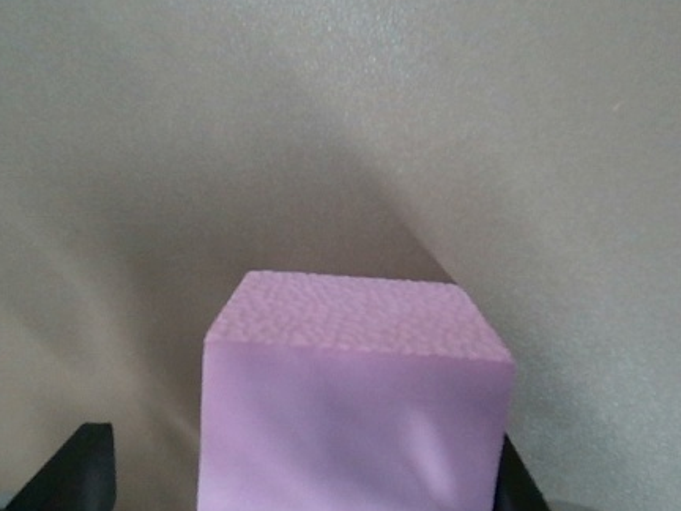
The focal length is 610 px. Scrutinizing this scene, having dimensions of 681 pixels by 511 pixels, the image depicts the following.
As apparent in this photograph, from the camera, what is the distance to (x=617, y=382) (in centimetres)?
18.2

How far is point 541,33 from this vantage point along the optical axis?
0.161 metres

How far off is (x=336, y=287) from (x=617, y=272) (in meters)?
0.081

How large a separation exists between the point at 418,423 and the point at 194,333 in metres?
0.084

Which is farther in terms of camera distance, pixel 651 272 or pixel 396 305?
pixel 651 272

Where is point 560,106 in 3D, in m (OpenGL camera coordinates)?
(0.060, 0.041, -0.165)

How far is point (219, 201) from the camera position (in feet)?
0.561

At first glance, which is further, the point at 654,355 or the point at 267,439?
the point at 654,355

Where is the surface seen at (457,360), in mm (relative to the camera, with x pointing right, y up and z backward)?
(22, -20, -117)

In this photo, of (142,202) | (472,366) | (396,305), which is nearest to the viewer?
(472,366)

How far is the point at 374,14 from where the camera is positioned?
16.0 centimetres

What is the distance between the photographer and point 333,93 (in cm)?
16.5

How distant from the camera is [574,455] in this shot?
18.6 centimetres

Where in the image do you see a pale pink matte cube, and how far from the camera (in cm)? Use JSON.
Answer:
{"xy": [352, 453], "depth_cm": 12.1}

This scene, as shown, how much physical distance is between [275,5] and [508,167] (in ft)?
0.253

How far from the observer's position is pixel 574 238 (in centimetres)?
17.3

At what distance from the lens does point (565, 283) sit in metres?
0.175
